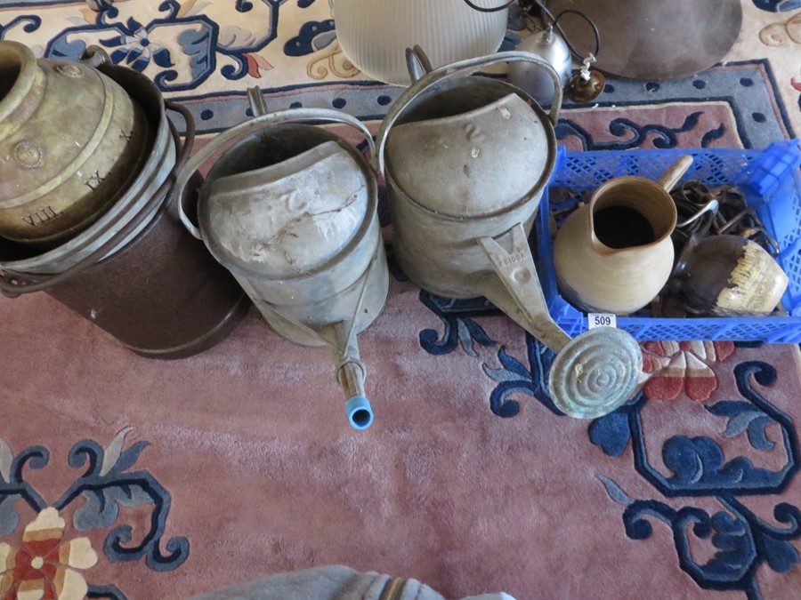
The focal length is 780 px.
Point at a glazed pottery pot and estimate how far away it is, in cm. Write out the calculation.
Location: (619, 244)
Edges: (578, 306), (685, 156)
Apparent span = √((685 - 578)² + (306 - 156)²) = 184 px
Real span ≈ 26.6 cm
Depth = focal length · real span / apparent span = 780 · 26.6 / 184 = 112.8 cm
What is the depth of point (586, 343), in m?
0.960
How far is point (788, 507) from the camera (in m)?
1.148
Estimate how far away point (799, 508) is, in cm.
114.7
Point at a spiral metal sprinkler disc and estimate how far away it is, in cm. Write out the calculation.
Location: (595, 372)
Edges: (556, 406), (634, 339)
Apparent span = √((634 - 556)² + (406 - 339)²) = 103 px
Real span ≈ 12.9 cm
Depth = focal length · real span / apparent span = 780 · 12.9 / 103 = 97.7 cm
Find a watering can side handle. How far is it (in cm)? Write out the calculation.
Location: (256, 128)
Edges: (176, 180), (347, 114)
Apparent span = √((347 - 176)² + (180 - 114)²) = 183 px
Real span ≈ 22.1 cm
Depth = focal length · real span / apparent span = 780 · 22.1 / 183 = 94.2 cm
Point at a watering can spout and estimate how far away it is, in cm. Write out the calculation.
Location: (350, 373)
Edges: (338, 322), (363, 428)
Apparent span = √((363 - 338)² + (428 - 322)²) = 109 px
Real span ≈ 14.5 cm
Depth = focal length · real span / apparent span = 780 · 14.5 / 109 = 103.8 cm
